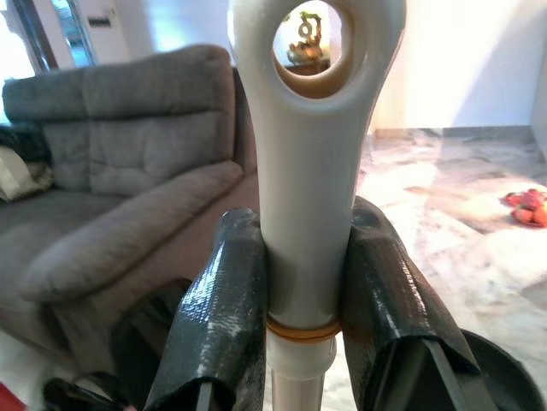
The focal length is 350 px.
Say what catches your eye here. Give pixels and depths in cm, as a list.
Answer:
- white broom handle [312, 170]: 6.7 cm

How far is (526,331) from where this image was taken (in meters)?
1.073

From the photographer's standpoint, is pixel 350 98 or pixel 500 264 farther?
pixel 500 264

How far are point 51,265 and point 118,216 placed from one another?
19.2 cm

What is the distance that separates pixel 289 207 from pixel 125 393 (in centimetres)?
97.7

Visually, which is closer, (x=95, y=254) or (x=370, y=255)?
(x=370, y=255)

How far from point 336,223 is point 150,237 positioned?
88.8 cm

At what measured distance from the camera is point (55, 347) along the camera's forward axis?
96.2cm

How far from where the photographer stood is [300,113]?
0.060 metres

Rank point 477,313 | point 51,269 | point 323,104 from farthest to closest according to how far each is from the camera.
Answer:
point 477,313 → point 51,269 → point 323,104

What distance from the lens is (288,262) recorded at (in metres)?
0.080

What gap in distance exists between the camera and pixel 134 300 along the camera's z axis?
86.5 centimetres

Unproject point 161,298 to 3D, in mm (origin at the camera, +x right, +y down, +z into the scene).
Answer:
(-298, 243, 901)

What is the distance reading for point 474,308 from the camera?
3.903 ft

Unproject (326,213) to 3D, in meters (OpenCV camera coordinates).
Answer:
(0.010, 0.002, 0.071)

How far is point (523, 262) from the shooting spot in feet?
4.481

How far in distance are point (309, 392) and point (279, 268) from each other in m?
0.061

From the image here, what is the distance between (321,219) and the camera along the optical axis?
0.072 metres
